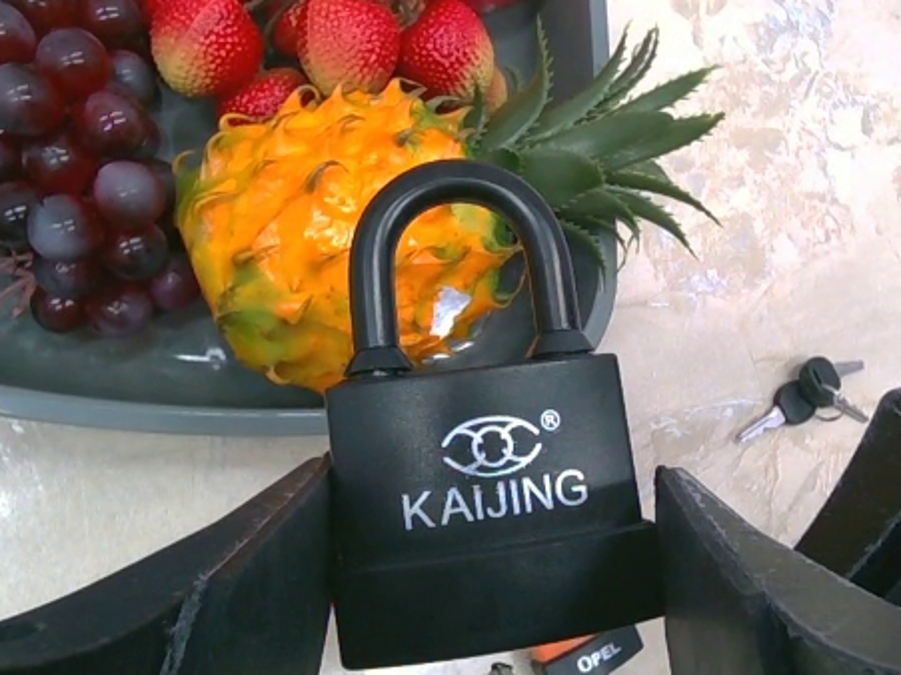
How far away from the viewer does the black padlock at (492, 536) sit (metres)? 0.130 metres
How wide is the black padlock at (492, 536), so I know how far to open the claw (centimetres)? 5.0 centimetres
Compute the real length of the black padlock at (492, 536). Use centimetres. 8.6 centimetres
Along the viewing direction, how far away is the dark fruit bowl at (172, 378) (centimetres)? 29.1 centimetres
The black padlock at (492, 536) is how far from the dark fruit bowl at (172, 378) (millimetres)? 208 millimetres
